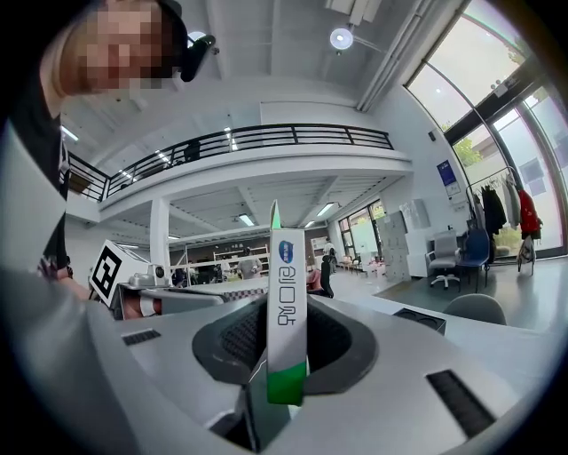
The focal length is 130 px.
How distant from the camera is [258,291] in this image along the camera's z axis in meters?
2.526

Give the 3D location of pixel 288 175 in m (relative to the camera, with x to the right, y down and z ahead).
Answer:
(0.046, -0.883, 2.146)

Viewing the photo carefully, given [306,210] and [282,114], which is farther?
[306,210]

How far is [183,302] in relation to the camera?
0.114 meters

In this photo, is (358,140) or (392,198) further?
(392,198)

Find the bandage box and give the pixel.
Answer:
[288, 303]

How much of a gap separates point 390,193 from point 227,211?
484.1 centimetres

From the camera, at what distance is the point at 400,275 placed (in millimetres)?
2836

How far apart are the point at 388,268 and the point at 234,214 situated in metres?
4.965

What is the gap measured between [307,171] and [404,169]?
2.442 m

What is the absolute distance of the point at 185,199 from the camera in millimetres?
2678

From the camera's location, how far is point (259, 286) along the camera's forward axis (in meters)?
1.806

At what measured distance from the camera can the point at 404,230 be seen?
2.627 metres

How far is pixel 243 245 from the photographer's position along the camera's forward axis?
5.582 meters

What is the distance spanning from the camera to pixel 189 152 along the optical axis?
93.11 inches

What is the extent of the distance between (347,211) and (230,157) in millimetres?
4522

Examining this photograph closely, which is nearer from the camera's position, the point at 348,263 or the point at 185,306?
the point at 185,306

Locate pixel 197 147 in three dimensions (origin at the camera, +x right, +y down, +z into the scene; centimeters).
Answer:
(-194.6, -178.9, 236.6)
